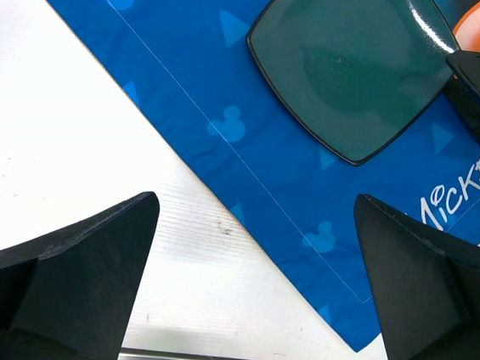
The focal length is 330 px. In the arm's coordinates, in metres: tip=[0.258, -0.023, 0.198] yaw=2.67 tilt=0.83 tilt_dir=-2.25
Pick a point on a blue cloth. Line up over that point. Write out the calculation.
Blue cloth: pixel (165, 18)
Where the gripper would land: (221, 164)
Error right in the image ≈ -0.052 m
Error up in the image ≈ 0.135 m
Image right, in the arm's axes = (cos(yaw), sin(yaw)) = (cos(2.67), sin(2.67)) = (-0.891, 0.454)
Image up, in the arm's axes = (-sin(yaw), cos(yaw)) = (-0.454, -0.891)
Move = error right × image right + error up × image up = -0.052 × (-0.891, 0.454) + 0.135 × (-0.454, -0.891) = (-0.015, -0.144) m
Target = tip + move = (0.258, -0.023) + (-0.015, -0.144) = (0.243, -0.167) m
Distance to move = √((-0.015)² + (-0.144)²) = 0.145 m
Lined up before moving (within 0.02 m)? 0.145 ≥ 0.02, so no
